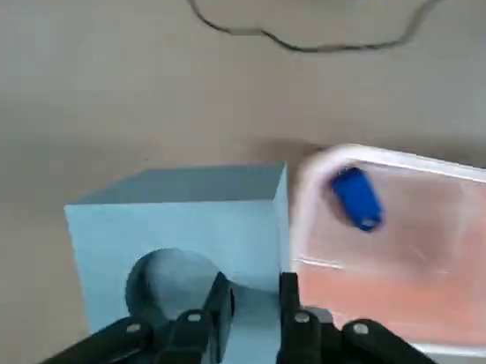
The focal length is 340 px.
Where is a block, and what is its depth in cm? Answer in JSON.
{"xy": [154, 235], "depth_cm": 14.4}
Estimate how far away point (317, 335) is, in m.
0.10
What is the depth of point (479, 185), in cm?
51.8
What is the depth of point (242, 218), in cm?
13.8
